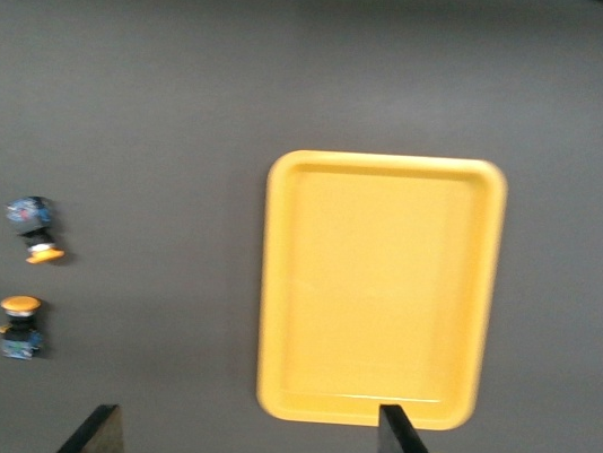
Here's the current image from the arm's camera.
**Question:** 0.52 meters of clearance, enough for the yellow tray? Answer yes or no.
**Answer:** yes

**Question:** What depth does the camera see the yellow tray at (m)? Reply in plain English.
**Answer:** About 0.542 meters from the camera.

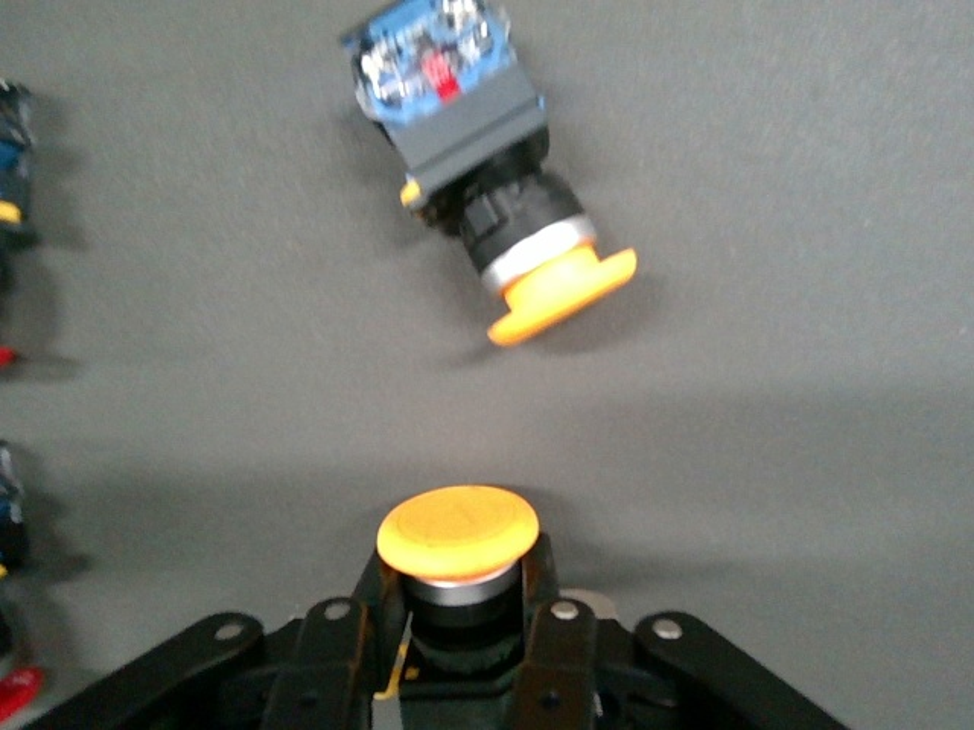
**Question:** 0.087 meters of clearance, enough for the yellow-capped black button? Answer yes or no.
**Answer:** yes

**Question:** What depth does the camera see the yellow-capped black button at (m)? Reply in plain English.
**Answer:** About 0.142 meters from the camera.

